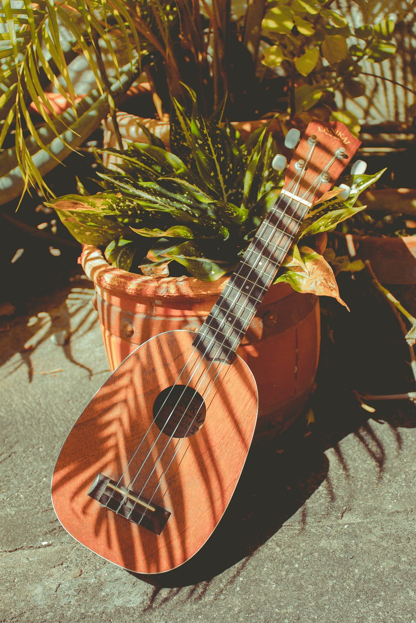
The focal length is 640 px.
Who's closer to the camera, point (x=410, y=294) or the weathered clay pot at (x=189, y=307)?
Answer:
the weathered clay pot at (x=189, y=307)
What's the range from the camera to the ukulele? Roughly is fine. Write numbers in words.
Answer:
six hundred ninety-nine millimetres
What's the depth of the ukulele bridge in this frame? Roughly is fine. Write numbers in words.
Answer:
six hundred forty-seven millimetres
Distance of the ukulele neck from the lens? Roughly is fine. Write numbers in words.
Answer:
six hundred eighty-one millimetres
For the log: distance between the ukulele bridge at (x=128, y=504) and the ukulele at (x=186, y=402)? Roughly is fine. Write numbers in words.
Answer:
one hundred twenty-three millimetres
